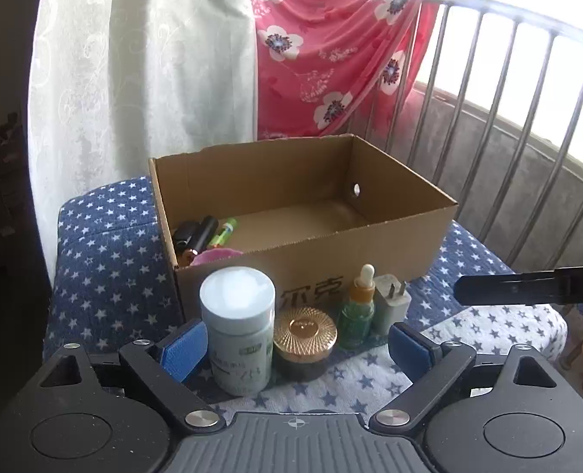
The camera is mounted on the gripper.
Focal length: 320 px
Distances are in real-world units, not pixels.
Euclidean distance the point at (396, 172) to the point at (454, 409)	15.0 inches.
depth at the point at (483, 101)	37.1 inches.
the point at (524, 318) z distance from camera	13.4 inches.
distance from camera to the point at (223, 333)	7.7 inches.
the point at (396, 172) distance from viewpoint	15.9 inches.
